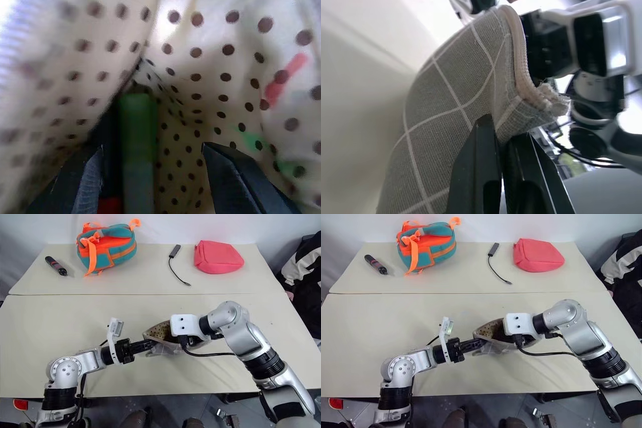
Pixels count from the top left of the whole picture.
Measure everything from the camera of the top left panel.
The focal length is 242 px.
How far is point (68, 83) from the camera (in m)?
0.071
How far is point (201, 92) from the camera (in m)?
0.103
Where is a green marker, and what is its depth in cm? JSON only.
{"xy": [137, 168], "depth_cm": 11.7}
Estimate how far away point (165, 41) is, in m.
0.094
